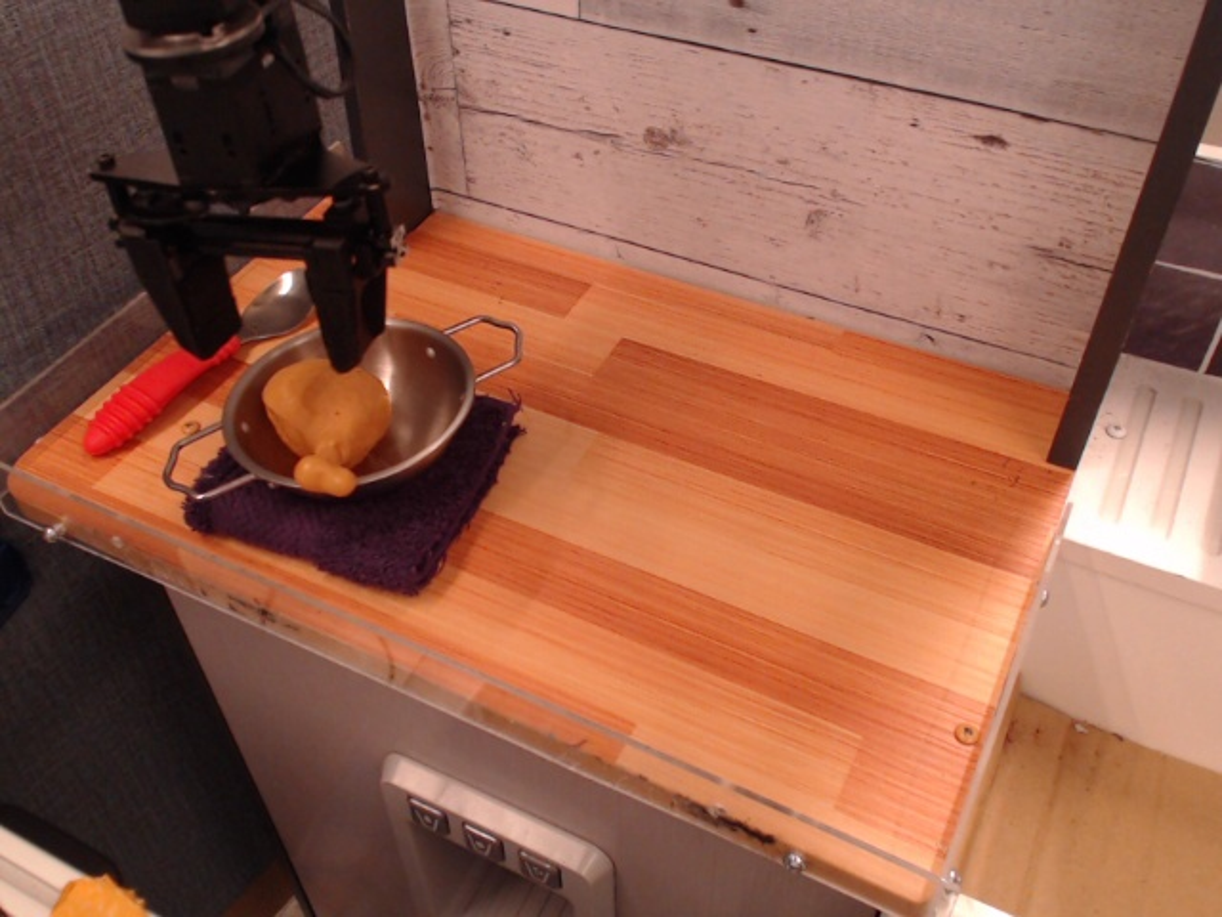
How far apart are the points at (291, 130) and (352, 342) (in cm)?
6.8
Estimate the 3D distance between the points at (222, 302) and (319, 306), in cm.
5.8
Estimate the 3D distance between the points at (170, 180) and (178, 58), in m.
0.051
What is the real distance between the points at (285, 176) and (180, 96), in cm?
3.7
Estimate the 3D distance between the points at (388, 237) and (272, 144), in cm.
4.4
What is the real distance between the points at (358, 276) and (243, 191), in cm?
4.1
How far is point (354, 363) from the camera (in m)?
0.383
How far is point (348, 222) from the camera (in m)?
0.355
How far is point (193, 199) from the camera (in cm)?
38.8
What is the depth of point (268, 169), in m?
0.353
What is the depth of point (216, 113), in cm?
33.5
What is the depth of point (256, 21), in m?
0.331
